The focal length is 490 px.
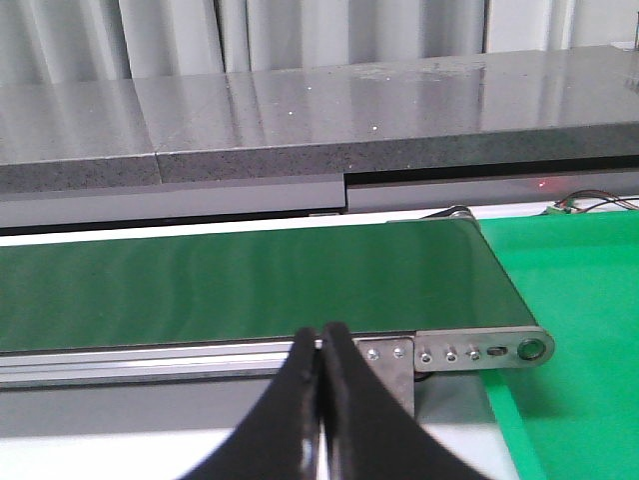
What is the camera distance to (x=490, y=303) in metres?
0.312

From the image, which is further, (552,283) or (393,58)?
(393,58)

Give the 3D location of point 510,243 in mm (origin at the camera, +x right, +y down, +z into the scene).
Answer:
(194, 15, 494)

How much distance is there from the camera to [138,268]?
1.268 ft

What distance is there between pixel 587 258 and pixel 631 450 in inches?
8.84

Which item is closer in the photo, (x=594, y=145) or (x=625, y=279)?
(x=625, y=279)

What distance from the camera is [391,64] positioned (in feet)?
3.436

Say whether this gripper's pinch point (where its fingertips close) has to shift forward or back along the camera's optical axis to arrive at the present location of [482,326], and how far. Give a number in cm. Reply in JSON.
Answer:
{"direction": "forward", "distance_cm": 17.6}

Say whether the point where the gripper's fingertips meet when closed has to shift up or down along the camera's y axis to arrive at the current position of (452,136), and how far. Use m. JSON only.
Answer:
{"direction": "up", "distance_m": 0.136}

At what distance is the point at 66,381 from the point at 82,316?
4.4cm

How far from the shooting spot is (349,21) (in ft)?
3.676

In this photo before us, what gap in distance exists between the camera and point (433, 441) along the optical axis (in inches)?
2.72

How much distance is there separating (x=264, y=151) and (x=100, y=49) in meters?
0.810

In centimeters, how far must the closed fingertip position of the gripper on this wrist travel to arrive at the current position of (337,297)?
21.6

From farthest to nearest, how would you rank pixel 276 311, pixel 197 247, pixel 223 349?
1. pixel 197 247
2. pixel 276 311
3. pixel 223 349

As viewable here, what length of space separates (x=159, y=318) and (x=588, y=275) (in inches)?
14.60

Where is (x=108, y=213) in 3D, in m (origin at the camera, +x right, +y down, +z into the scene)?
(-0.263, -0.019, 0.625)

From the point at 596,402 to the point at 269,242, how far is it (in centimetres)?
25.7

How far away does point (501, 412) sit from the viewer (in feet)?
0.941

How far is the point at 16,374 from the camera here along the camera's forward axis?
1.004ft

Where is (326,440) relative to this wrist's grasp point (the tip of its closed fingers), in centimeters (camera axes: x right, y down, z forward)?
(-0.1, 0.9, -2.1)

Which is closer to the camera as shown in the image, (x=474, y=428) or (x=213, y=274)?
(x=474, y=428)

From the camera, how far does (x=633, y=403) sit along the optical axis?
0.315m

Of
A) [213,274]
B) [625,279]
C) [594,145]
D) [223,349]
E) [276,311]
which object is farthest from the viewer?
[594,145]

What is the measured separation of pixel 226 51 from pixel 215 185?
675 millimetres

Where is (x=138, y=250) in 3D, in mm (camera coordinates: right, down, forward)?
(-149, 18, 412)

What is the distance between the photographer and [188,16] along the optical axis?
3.679ft
